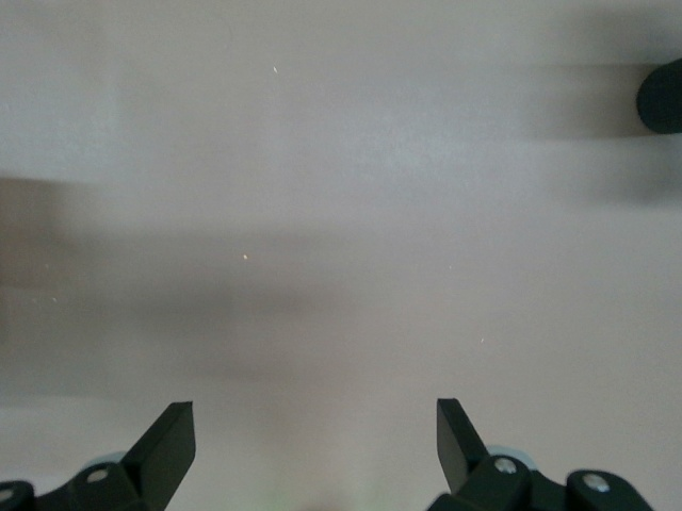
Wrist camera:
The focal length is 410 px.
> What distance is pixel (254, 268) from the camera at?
24.9 inches
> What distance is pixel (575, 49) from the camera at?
22.3 inches
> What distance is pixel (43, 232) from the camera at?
24.7 inches
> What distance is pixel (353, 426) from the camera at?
26.7 inches
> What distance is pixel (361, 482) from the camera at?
27.4 inches
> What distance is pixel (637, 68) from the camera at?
22.4 inches
